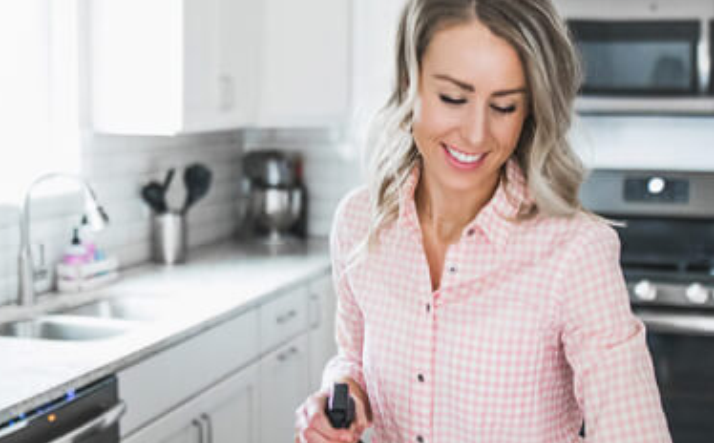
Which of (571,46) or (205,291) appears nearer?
(571,46)

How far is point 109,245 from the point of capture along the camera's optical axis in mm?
3857

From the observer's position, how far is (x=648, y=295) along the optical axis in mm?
4020

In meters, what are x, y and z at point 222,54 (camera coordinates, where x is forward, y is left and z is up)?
(4.03, 0.46, 0.57)

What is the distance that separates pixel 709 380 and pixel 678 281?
342 millimetres

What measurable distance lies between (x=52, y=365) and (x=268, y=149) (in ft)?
8.43

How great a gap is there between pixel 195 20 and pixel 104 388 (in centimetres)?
158

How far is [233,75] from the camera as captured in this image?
4.14 metres

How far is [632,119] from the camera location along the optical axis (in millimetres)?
4719

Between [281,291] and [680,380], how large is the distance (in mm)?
1386

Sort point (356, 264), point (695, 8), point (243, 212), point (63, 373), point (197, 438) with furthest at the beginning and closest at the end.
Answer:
point (243, 212) → point (695, 8) → point (197, 438) → point (63, 373) → point (356, 264)

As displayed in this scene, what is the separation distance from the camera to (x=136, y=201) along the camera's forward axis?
4.04m

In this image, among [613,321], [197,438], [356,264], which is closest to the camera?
[613,321]

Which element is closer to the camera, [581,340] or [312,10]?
[581,340]

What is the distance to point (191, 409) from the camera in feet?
10.1

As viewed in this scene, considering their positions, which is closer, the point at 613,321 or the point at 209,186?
the point at 613,321

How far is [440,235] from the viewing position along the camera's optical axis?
1.63 metres

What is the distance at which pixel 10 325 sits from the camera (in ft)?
9.87

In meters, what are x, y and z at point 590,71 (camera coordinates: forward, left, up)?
(4.25, -0.83, 0.53)

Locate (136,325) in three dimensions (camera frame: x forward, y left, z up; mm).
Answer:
(3057, 572, -270)

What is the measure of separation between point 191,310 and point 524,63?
6.46 ft

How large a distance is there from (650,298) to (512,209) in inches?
103

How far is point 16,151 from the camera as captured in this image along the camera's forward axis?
137 inches
